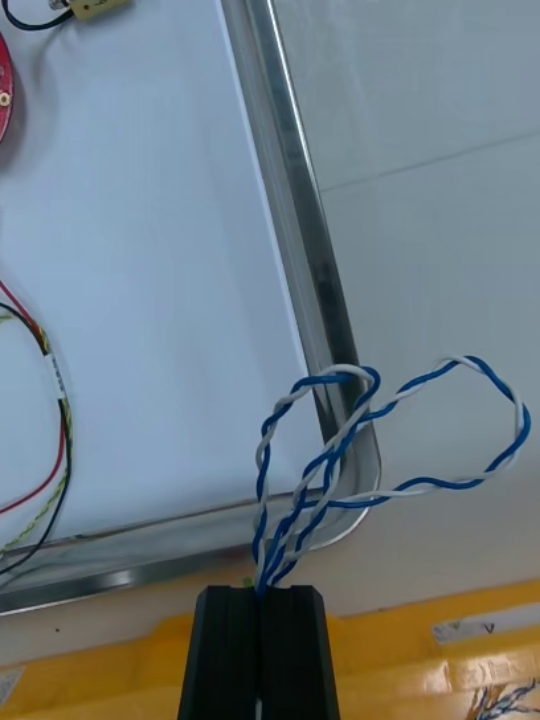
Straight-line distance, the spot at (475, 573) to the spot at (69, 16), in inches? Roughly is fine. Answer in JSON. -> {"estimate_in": 14}
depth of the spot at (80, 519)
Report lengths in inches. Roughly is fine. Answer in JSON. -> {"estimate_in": 11}
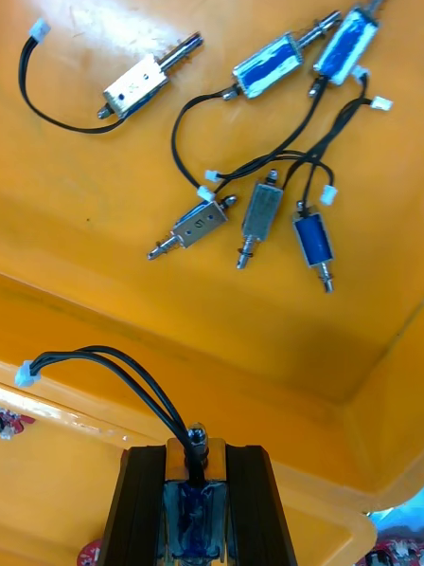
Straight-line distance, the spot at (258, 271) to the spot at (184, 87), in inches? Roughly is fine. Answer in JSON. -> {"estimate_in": 4}
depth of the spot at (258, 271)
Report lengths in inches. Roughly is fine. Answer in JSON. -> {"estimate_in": 9}
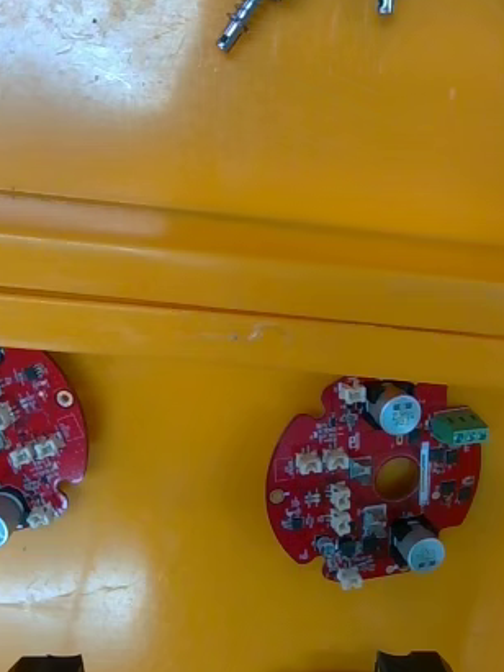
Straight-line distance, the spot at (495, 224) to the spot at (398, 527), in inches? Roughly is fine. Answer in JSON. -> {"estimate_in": 5}
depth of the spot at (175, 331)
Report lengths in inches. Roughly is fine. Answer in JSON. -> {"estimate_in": 7}
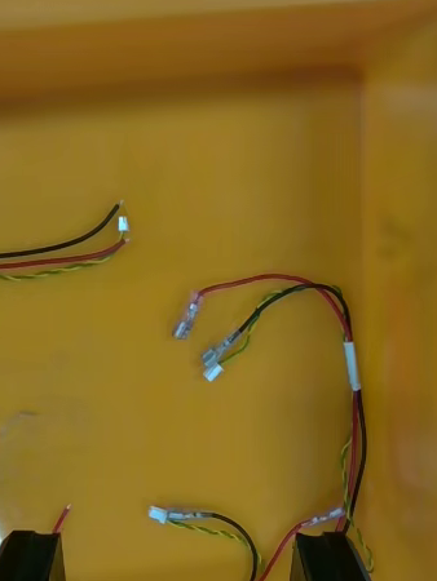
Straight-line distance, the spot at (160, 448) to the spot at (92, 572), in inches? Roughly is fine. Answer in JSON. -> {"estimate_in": 3}
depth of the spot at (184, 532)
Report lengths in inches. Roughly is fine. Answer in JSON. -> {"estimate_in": 10}
